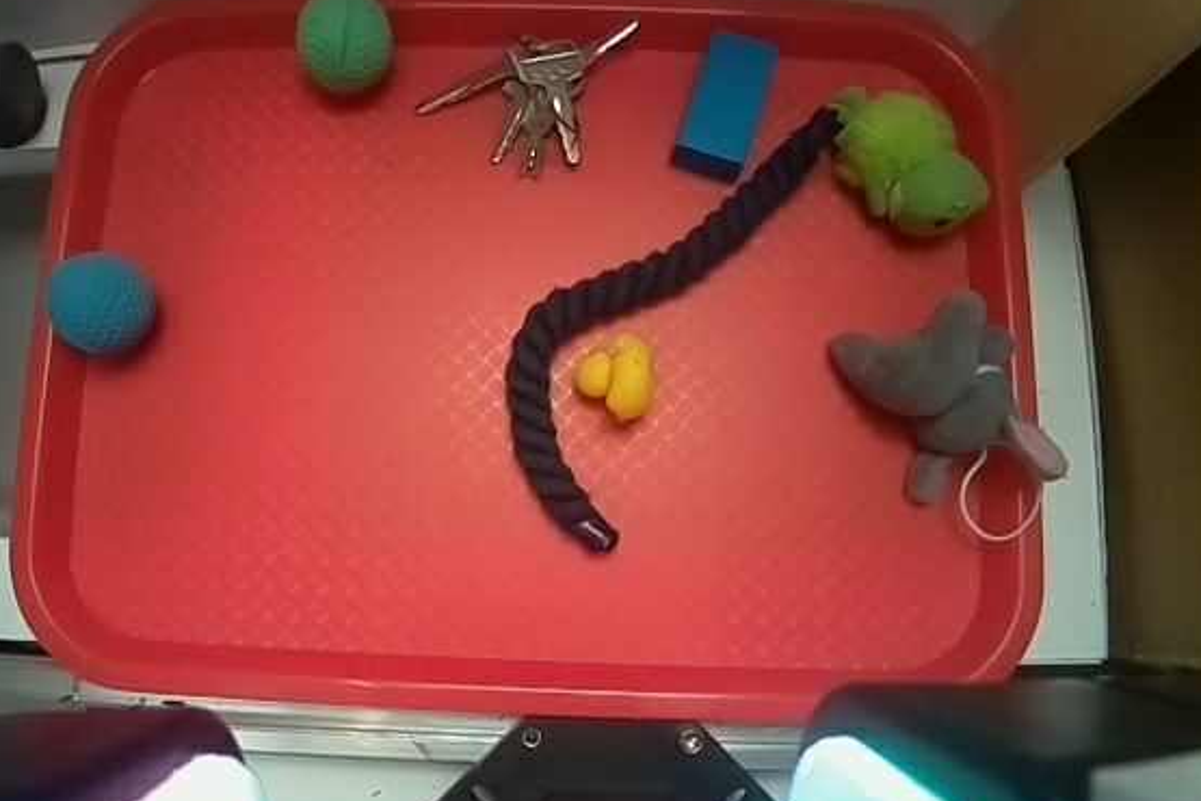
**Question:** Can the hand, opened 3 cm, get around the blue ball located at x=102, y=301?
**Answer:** no

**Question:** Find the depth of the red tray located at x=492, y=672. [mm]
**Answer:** It's 288 mm away.

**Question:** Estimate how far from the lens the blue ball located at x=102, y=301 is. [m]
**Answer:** It's about 0.286 m away.

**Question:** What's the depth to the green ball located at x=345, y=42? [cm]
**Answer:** About 29.9 cm.

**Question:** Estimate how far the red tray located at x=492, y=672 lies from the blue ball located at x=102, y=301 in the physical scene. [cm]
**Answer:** Estimated: 22.0 cm.

